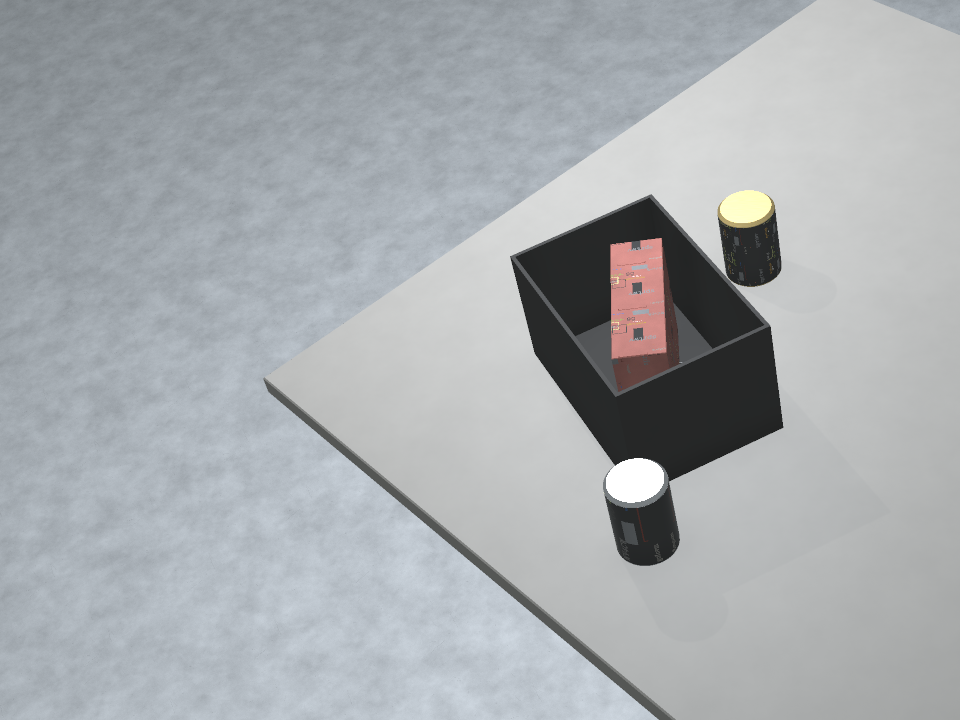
Input: Is the box at pixel 641,313 less than 1.3 meters out from the lens?
Output: nope
Input: Can you tell how much farther the camera is from the point at 53,251 than from the point at 586,314?
Output: 1.83 meters
Input: Out of the point at 112,602 and the can at pixel 641,511, which one is the farther away?
Output: the point at 112,602
Input: How far from the camera would you say the point at 302,416 is?
Output: 2.34 meters
